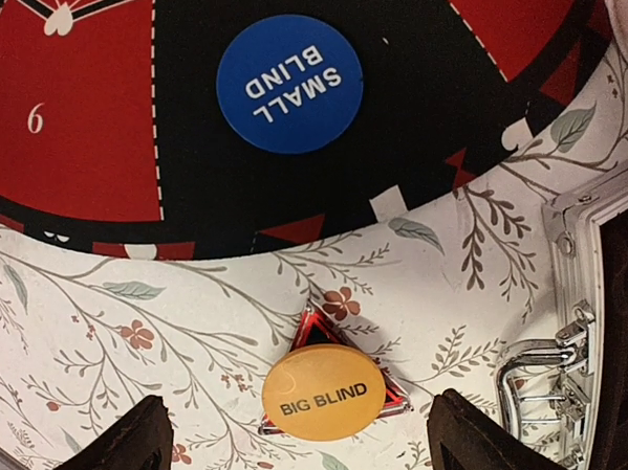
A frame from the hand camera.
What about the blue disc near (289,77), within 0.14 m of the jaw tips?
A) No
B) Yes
B) Yes
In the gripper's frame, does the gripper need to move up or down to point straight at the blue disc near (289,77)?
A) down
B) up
B) up
